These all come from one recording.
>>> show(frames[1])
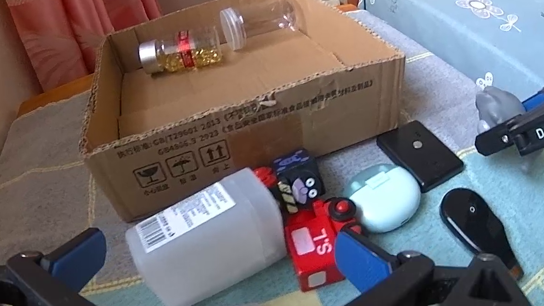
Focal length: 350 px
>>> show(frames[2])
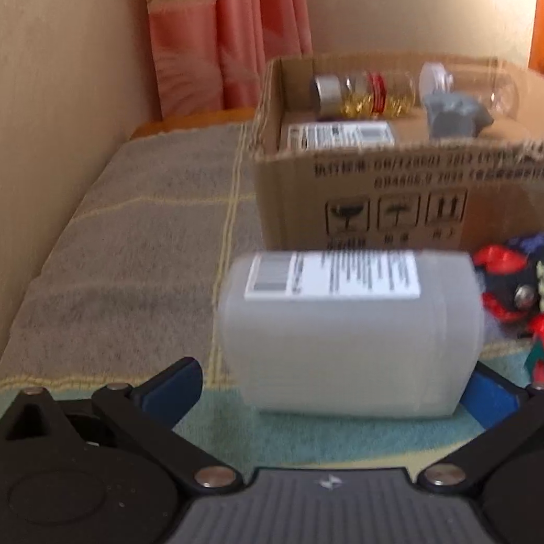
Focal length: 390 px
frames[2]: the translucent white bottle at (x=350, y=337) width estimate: 8.5cm.
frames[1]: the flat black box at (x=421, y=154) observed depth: 25.2cm.
